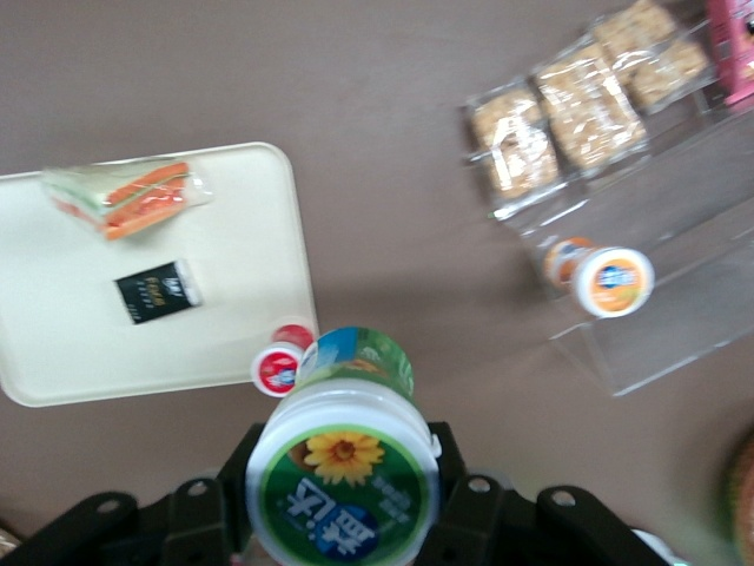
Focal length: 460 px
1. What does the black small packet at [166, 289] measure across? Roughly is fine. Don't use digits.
two inches
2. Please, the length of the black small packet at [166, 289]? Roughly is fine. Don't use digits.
three inches
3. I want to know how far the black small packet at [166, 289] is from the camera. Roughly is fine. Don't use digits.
twenty inches
